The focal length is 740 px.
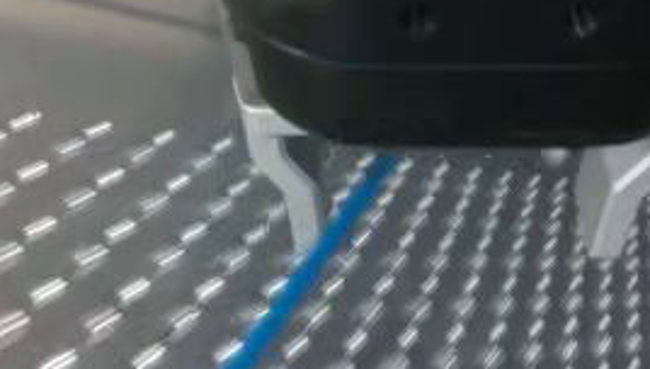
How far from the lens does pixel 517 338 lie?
24.7cm

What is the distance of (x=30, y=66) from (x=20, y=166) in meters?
0.045

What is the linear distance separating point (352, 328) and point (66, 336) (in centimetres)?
7.8

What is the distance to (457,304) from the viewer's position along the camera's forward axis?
0.245m

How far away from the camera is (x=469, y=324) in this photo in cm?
24.1

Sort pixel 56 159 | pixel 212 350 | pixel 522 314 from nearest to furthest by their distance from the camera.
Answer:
1. pixel 212 350
2. pixel 56 159
3. pixel 522 314

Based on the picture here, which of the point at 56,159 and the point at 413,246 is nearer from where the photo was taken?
the point at 56,159

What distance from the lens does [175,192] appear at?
224 millimetres

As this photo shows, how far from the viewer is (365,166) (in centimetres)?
28.1

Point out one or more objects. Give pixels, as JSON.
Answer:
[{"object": "blue cable", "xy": [272, 324]}]

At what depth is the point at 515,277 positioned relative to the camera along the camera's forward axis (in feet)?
0.897

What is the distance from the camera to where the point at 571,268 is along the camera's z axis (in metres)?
0.297

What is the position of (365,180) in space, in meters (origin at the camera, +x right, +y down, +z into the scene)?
(0.015, -0.001, 0.274)

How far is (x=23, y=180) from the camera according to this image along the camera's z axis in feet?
0.665

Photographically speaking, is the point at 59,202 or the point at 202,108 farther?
the point at 202,108

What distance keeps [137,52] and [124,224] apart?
85mm

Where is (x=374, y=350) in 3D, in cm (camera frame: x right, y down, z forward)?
(1.4, 4.8, 21.3)

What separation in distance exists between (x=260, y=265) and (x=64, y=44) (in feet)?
0.334
